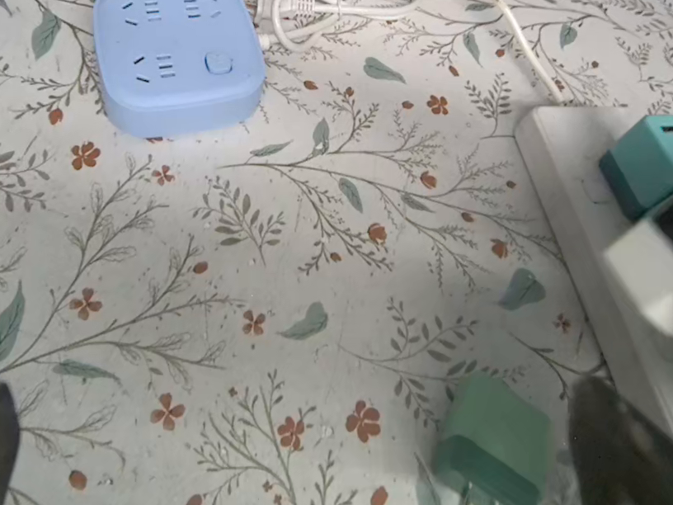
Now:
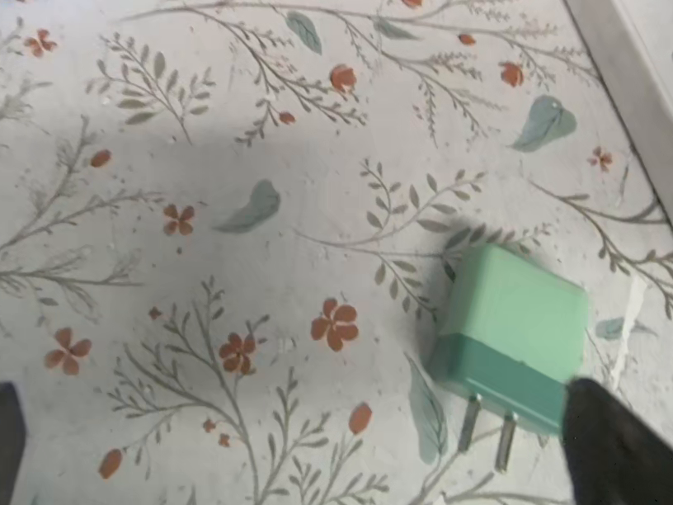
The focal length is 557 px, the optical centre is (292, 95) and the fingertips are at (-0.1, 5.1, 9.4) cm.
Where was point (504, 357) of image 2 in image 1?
[492, 458]
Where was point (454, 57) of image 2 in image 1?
[457, 229]
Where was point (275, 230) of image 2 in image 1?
[323, 341]
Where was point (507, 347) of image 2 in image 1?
[494, 451]
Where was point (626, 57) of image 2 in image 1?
[582, 249]
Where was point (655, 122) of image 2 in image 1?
[602, 300]
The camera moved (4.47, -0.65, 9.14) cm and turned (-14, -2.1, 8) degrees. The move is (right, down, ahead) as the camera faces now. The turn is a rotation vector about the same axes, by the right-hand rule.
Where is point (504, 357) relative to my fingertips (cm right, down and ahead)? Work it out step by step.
Same point in image 1: (492, 458)
Lens distortion: small, but non-square pixels can throw off triangulation
Depth: about 17.9 cm
Right of the camera: about 6.8 cm
Down from the camera: about 7.9 cm
Offset = (right, down, depth) - fingertips = (6.8, 7.9, 17.9) - (-0.1, 5.1, 9.4) = (6.9, 2.8, 8.5) cm
Between the fingers? no
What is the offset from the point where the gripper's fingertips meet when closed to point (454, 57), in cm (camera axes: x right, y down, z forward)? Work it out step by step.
Same point in image 1: (457, 229)
Lens distortion: small
Corrected for the turn = (457, 229) rotated by (14, 2.1, -8) degrees = (483, 66)
Disparity in x = 483 - 454 = 29 px
Pixels from centre = 483 - 292 = 191 px
Depth = (focal length * move right - pixels from centre * move ahead) / disparity = (557 * 4.47 - 191 * 9.14) / 29 = (2489.79 - 1745.74) / 29 = 744.05 / 29 = 25.7 cm
Right of the camera = (x - centre x) * depth / focal length = (454 - 292) * 25.7 / 557 = 7.5 cm
Down from the camera = (y - centre y) * depth / focal length = (57 - 95) * 25.7 / 557 = -1.8 cm
Offset = (right, down, depth) - fingertips = (7.5, -1.8, 25.7) - (-0.1, 5.1, 9.4) = (7.6, -6.9, 16.3) cm
Between the fingers? no
